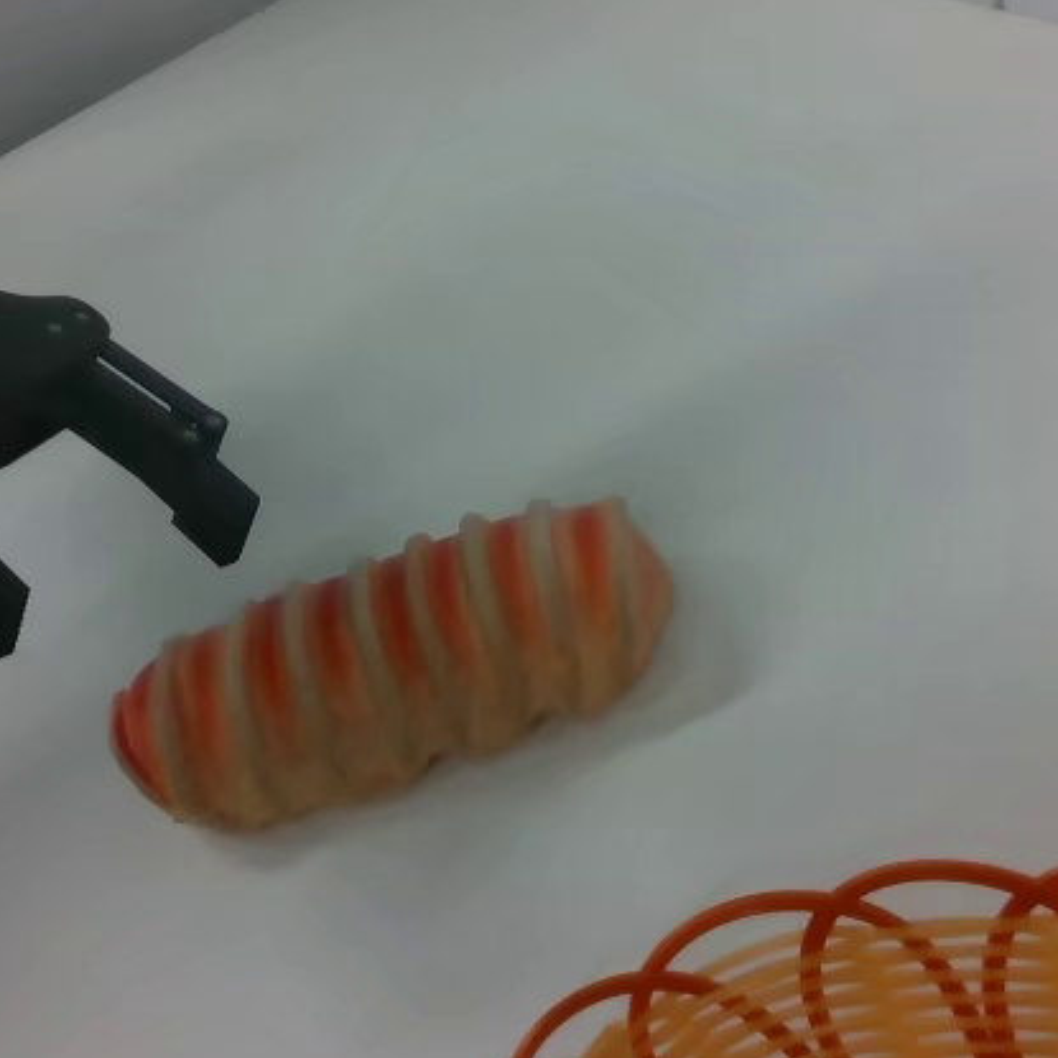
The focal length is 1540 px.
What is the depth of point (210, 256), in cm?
65.4
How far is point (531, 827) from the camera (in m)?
0.36
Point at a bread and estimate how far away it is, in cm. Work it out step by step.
Location: (404, 659)
Opposite edges: (127, 772), (667, 564)
Span in pixels = √((667 − 127)² + (772 − 564)²) = 579 px
Real span ≈ 14.3 cm
Depth = focal length × real span / span in pixels = 1540 × 14.3 / 579 = 38.0 cm
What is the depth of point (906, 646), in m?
0.36
